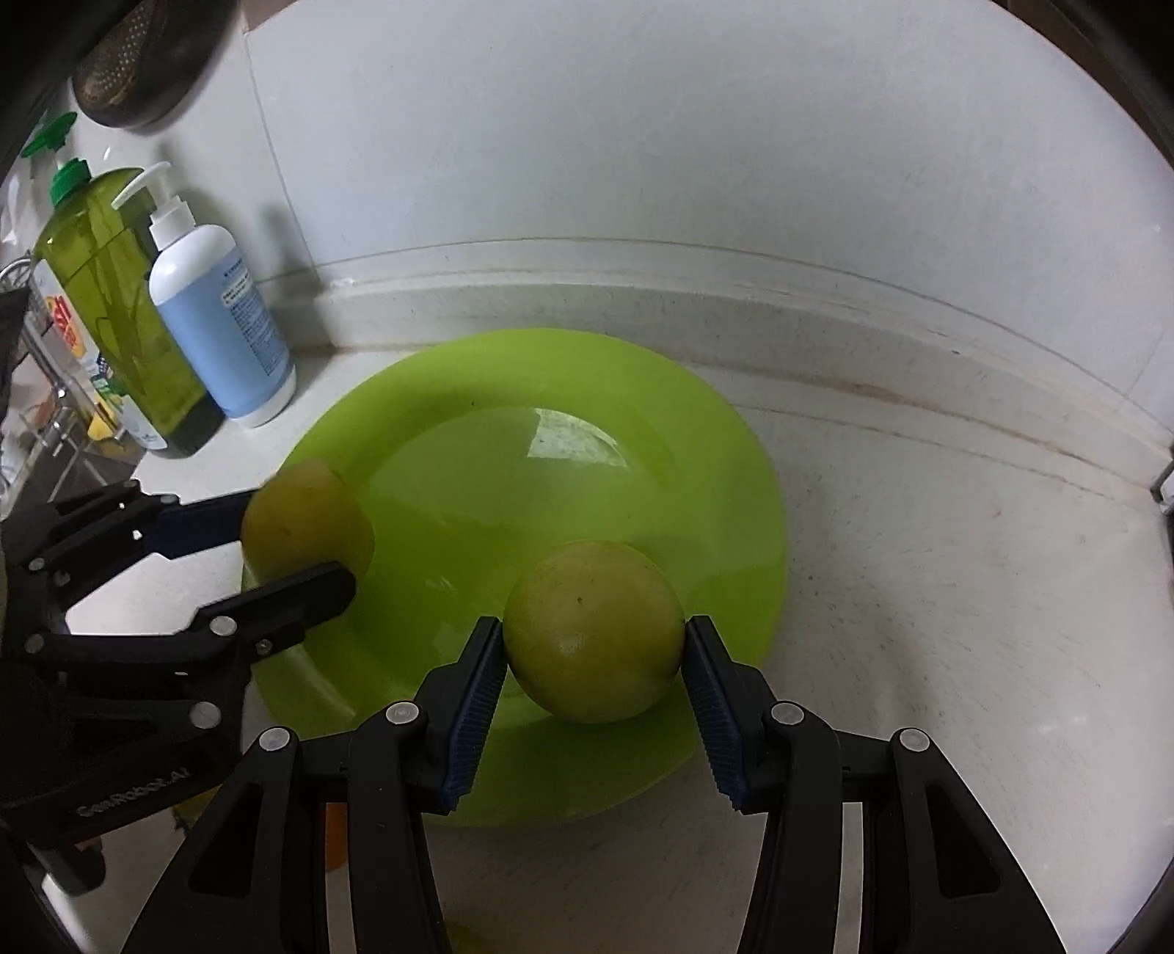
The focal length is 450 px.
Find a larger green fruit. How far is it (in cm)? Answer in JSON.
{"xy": [593, 621], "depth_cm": 9.9}
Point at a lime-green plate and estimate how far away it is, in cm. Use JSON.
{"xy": [486, 452], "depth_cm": 19.5}
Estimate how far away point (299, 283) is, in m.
0.24
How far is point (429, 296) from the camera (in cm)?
22.7
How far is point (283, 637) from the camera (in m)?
0.10
